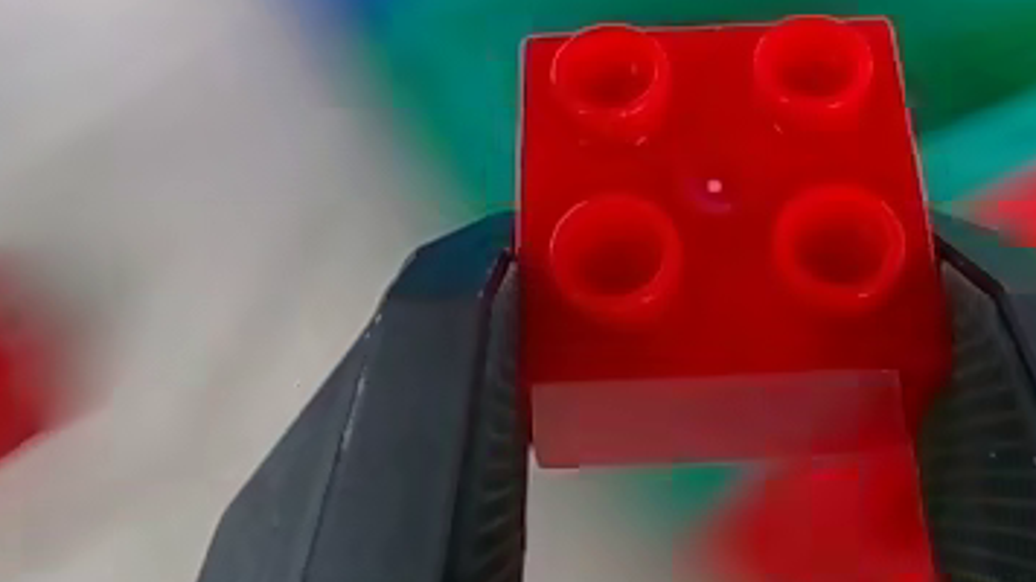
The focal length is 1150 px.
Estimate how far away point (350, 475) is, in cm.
6.3
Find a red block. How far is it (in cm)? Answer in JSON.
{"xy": [734, 225], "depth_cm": 8.8}
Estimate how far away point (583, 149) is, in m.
0.092
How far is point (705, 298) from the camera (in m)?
0.085
